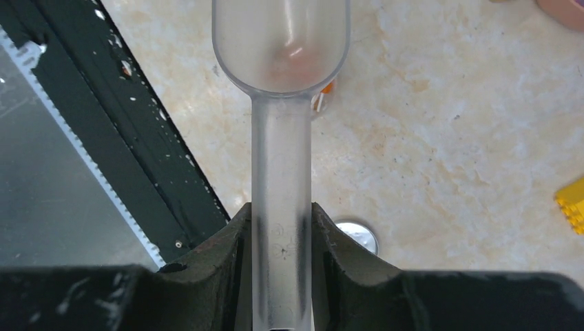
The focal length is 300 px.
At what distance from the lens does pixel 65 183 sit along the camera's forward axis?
0.392 metres

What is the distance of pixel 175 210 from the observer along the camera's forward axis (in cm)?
39.4

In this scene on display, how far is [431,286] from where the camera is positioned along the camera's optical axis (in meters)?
0.032

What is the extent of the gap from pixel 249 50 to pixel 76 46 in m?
0.335

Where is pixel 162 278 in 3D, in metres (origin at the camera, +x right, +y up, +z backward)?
(-0.018, -0.015, -0.040)

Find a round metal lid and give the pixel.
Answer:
[358,234]

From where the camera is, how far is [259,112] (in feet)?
0.399

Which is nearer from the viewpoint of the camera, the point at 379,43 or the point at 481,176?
the point at 379,43

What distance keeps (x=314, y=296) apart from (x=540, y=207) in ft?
1.288

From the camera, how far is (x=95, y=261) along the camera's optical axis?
16.82 inches

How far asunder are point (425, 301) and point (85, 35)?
16.86 inches

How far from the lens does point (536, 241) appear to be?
37.6 cm

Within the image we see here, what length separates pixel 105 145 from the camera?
370 mm

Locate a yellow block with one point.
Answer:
(571, 200)

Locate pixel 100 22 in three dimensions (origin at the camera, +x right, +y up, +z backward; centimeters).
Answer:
(-21.6, 16.3, -33.2)

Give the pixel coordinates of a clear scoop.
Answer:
(281, 45)

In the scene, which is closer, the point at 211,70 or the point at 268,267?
the point at 268,267

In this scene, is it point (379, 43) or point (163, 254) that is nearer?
point (379, 43)

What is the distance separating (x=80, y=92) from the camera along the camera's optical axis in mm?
352
